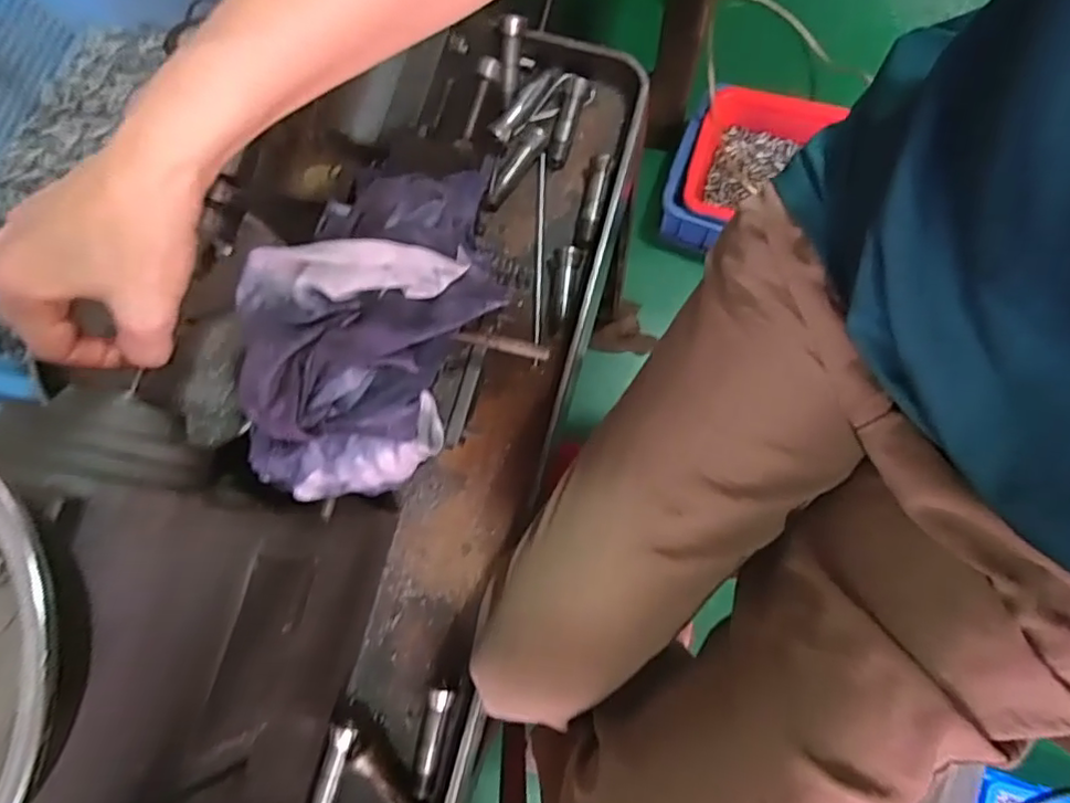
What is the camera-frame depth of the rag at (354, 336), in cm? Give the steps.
Opposite edges: (380, 170), (380, 494)
Real size across the line of sight ≈ 15.8 cm
Apparent size = 494 − 170 = 324 px
Focal length ≈ 660 px
Distance from the camera = focal length × real size / apparent size = 660 × 15.8 / 324 = 32.2 cm
